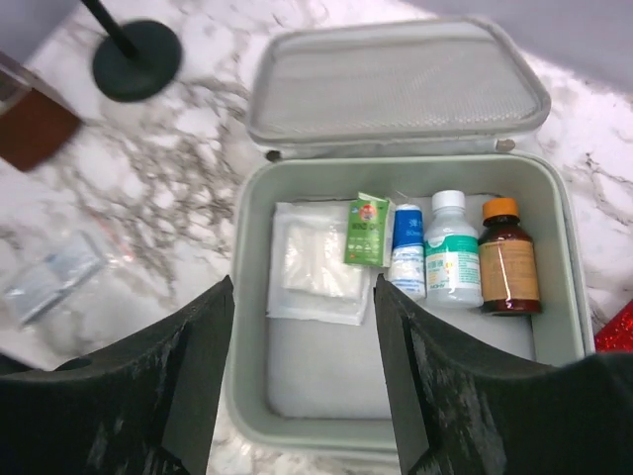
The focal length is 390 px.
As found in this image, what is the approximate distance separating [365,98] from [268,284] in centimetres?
18.9

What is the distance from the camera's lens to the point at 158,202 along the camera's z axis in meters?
0.422

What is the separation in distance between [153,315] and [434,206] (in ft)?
0.955

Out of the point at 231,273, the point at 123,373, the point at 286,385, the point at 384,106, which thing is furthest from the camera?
the point at 286,385

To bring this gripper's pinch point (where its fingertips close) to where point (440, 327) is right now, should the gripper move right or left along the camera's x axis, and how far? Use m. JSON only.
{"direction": "right", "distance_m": 0.036}

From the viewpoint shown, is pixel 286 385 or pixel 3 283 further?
pixel 3 283

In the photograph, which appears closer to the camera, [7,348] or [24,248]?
[7,348]

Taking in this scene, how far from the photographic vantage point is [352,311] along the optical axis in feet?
1.155

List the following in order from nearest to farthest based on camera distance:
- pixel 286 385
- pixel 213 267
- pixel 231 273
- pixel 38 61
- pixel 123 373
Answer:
pixel 123 373 < pixel 231 273 < pixel 286 385 < pixel 213 267 < pixel 38 61

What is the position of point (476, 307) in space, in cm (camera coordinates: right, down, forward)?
(13.0, 5.6, 32.1)

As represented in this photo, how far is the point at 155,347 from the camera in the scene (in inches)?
3.35

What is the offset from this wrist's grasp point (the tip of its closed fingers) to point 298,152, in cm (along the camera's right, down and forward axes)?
(-1.1, -9.1, 16.9)

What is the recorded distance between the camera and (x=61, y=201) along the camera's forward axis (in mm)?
437

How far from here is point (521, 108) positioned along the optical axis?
0.305 meters

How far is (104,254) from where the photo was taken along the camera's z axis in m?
0.411

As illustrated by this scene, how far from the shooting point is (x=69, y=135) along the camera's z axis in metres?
0.455

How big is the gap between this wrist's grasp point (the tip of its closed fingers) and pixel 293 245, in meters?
0.216

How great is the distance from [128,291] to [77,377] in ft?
1.213

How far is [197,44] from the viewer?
48.0 cm

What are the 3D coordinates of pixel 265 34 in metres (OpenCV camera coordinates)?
(-0.066, -0.251, 0.472)

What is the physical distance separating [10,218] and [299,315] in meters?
0.358

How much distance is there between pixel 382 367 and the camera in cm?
33.9

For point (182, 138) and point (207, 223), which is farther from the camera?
point (182, 138)

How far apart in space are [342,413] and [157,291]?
0.216m

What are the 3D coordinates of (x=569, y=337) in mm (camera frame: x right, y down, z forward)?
(176, 69, 270)

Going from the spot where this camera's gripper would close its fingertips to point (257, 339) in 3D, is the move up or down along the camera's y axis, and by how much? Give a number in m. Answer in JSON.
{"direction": "down", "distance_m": 0.067}

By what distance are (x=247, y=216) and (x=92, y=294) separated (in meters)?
0.209
